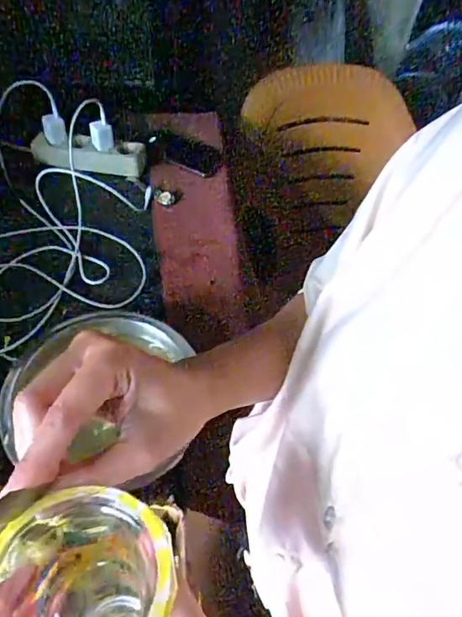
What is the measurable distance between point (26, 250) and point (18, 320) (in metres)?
0.125

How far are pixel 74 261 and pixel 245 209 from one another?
0.995ft

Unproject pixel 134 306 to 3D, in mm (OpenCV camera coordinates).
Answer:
(-145, -3, 729)

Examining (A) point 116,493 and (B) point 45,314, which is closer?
(A) point 116,493

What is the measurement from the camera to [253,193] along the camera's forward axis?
33.40 inches

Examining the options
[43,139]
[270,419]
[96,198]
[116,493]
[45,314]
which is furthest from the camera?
[43,139]

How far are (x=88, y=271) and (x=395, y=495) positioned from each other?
0.589 meters

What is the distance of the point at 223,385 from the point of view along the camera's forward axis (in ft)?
0.903

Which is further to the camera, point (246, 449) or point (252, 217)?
point (252, 217)

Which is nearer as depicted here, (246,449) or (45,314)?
(246,449)

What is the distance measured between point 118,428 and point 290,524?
0.162 metres

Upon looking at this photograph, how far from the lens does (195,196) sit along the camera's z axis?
2.826ft

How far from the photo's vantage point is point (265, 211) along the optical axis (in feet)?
2.812

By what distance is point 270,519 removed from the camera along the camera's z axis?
32.4 centimetres

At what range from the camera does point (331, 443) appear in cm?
27.8

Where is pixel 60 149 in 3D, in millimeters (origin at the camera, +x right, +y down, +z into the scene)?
(-312, -291, 886)

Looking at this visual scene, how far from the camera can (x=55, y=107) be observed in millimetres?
840

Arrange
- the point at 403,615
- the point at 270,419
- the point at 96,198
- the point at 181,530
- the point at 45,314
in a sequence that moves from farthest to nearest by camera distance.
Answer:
1. the point at 96,198
2. the point at 45,314
3. the point at 181,530
4. the point at 270,419
5. the point at 403,615

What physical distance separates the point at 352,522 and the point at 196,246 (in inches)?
23.60

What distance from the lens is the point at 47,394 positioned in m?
0.224

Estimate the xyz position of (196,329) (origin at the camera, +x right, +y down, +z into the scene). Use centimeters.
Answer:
(-5.1, 3.2, 73.3)

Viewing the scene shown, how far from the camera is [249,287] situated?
2.574ft

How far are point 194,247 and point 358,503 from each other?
59.3cm
